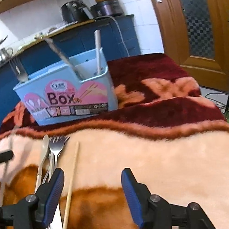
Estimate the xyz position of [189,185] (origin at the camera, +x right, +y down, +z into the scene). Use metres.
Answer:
(0.083, 0.071, 0.121)

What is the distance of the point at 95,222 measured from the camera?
111 millimetres

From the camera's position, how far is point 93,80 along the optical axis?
22.4 centimetres

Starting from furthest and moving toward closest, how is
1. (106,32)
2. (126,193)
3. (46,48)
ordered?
(106,32) → (46,48) → (126,193)

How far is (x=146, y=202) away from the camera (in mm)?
72

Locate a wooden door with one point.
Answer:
(199,17)

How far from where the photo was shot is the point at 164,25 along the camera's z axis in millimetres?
1077

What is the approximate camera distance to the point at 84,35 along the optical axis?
928 mm

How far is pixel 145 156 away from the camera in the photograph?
16.6 cm

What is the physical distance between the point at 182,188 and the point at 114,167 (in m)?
0.087

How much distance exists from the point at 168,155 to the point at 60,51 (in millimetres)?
249

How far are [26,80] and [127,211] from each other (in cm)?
31.6

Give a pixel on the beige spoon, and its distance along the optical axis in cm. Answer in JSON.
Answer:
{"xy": [43, 155], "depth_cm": 19.4}

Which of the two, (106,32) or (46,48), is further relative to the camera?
(106,32)

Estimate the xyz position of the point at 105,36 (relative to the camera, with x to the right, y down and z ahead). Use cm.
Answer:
(-5.4, -67.0, 107.9)

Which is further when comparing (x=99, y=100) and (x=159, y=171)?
(x=99, y=100)

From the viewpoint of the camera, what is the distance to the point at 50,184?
8.1cm

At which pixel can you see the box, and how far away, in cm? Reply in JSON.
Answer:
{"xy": [66, 96], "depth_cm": 23.7}

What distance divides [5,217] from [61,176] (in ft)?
0.194

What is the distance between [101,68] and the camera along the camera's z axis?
0.867 ft
